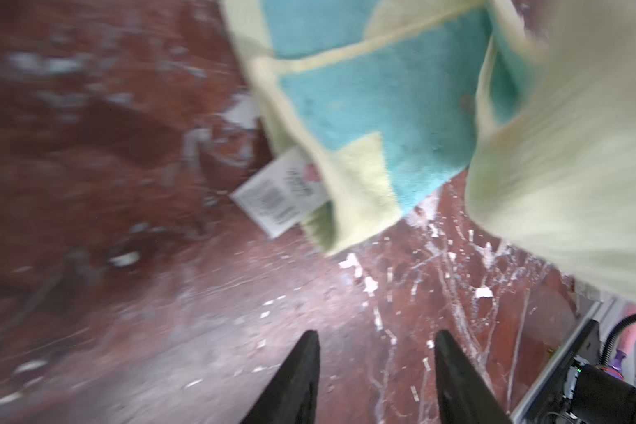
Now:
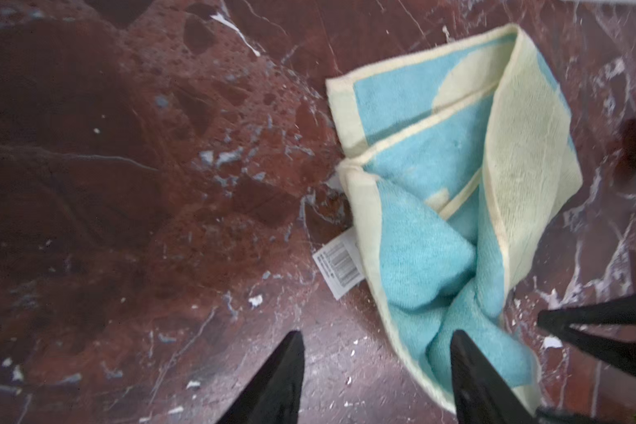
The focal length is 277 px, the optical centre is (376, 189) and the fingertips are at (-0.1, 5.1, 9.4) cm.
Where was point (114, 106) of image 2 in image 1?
out of view
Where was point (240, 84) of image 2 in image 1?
out of view
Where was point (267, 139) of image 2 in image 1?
[130, 48]
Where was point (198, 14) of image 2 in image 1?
out of view
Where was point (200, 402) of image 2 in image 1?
[47, 386]
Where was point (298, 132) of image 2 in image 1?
[179, 43]
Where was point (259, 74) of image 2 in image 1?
out of view
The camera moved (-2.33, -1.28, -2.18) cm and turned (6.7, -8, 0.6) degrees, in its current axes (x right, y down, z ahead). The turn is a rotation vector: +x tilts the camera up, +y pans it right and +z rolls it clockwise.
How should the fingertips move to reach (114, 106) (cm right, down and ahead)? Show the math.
Same point in image 1: out of view, so can't triangulate
Depth ≈ 12.3 cm
Right of the camera ≈ -11.7 cm
Down from the camera ≈ -3.4 cm
From the fingertips = (right, down, depth) - fingertips = (-11.7, -3.4, 12.3) - (-0.1, 5.1, 9.4) = (-11.6, -8.5, 2.9) cm
Would the fingertips close on that exact spot? no
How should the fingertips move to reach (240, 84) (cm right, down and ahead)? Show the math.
Same point in image 1: out of view, so can't triangulate
Depth ≈ 14.7 cm
Right of the camera ≈ -7.3 cm
Down from the camera ≈ -5.2 cm
From the fingertips = (right, down, depth) - fingertips = (-7.3, -5.2, 14.7) - (-0.1, 5.1, 9.4) = (-7.2, -10.3, 5.3) cm
Would the fingertips close on that exact spot? no
